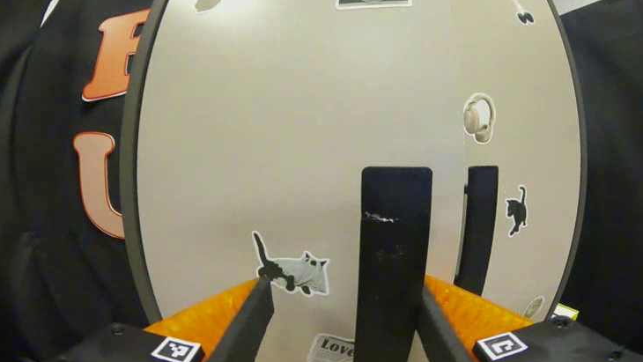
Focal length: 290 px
point (318, 312) depth = 6.5 inches.
point (262, 3) camera depth = 6.6 inches.
further back: point (173, 77) or point (451, 65) = Point (173, 77).
